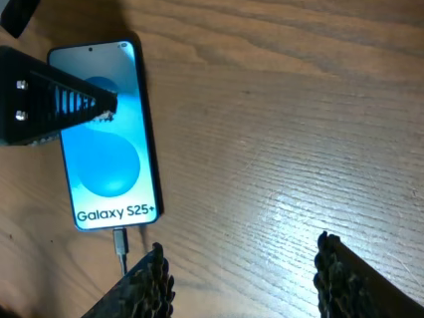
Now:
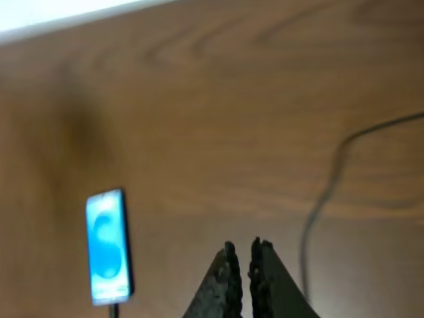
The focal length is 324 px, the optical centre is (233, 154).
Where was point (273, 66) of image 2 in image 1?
out of view
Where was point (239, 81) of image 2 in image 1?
out of view
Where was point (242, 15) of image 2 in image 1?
out of view
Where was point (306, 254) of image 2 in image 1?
out of view
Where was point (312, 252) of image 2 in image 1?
out of view
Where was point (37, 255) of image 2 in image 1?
hidden
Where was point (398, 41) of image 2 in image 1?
out of view
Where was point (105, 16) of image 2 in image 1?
out of view
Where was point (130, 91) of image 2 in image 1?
out of view
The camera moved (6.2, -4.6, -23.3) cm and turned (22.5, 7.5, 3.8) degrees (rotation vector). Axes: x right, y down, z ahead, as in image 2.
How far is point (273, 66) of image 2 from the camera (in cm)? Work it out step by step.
Same point in image 1: out of view, so can't triangulate
Depth ≈ 44.7 cm
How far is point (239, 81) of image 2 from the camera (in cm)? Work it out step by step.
Same point in image 1: out of view, so can't triangulate
Depth ≈ 46.3 cm
